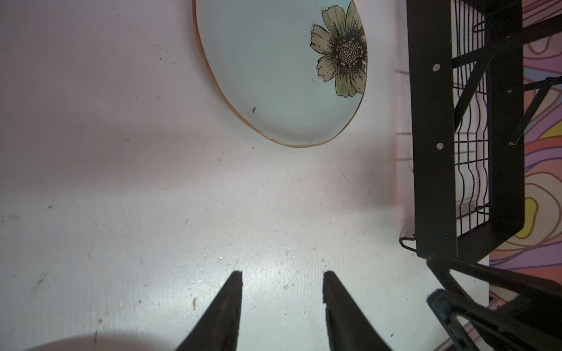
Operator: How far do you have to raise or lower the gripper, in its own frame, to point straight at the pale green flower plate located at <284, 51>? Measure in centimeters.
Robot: 10.1 cm up
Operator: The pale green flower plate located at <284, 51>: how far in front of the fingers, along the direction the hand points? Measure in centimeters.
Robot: Roughly 18.5 cm
